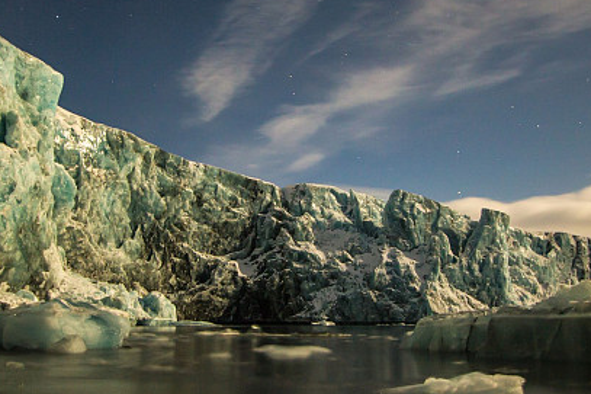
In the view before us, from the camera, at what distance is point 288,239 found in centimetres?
5638

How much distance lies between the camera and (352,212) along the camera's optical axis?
6191 centimetres

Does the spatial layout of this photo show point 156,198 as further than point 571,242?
No

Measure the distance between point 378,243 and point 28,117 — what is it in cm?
3814

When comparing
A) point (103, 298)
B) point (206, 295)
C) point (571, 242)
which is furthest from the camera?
point (571, 242)

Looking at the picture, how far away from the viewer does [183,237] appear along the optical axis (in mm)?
52283

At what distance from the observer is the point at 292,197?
6021 centimetres

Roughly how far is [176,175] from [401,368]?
4086 centimetres

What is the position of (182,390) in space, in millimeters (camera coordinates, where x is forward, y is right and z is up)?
(9557, -1885, -3222)

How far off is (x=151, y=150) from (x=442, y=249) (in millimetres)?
30917

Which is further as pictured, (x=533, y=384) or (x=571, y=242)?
(x=571, y=242)

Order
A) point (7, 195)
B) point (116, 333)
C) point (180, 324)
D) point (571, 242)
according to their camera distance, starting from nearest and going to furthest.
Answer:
1. point (116, 333)
2. point (7, 195)
3. point (180, 324)
4. point (571, 242)

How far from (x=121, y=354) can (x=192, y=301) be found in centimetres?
3587

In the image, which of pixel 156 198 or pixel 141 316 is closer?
pixel 141 316

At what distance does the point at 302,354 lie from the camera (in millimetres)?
18098

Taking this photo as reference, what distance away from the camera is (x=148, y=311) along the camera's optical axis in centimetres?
3885

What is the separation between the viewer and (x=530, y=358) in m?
15.9

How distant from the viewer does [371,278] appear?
56.2 metres

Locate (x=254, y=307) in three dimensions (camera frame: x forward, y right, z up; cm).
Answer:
(5517, -391, -1067)

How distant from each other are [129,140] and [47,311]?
3235 cm

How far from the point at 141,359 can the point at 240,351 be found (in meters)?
4.97

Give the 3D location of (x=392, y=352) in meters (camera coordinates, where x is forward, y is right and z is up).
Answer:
(19.20, 3.30, -5.25)

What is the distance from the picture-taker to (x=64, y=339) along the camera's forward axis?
16.1 meters
